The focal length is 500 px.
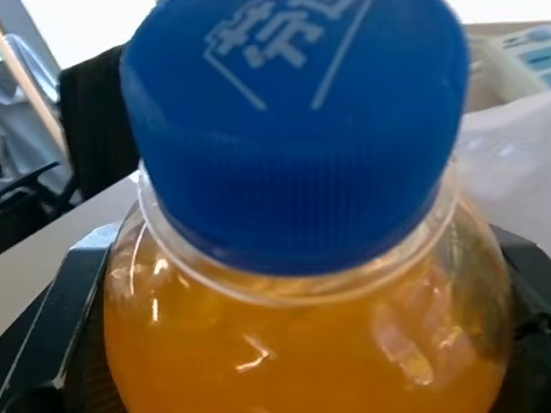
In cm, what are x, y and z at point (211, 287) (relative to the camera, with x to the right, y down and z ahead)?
(-0.8, 1.0, 5.9)

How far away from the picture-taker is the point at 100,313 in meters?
0.067

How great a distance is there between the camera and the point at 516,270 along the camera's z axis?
2.86 inches

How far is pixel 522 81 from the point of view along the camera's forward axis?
347 mm

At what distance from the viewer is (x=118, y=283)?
0.067 meters

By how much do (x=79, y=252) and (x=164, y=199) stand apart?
0.082 ft

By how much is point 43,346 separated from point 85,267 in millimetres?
14

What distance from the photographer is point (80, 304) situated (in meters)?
0.065

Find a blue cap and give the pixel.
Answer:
[291,96]

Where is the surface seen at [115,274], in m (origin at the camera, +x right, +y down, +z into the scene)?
(-0.022, 0.010, 0.068)

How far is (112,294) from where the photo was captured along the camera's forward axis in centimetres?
6.7

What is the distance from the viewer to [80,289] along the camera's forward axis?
0.219 ft

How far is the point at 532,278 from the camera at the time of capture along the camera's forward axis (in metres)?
0.071

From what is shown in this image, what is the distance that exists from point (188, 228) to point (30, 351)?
0.026 meters
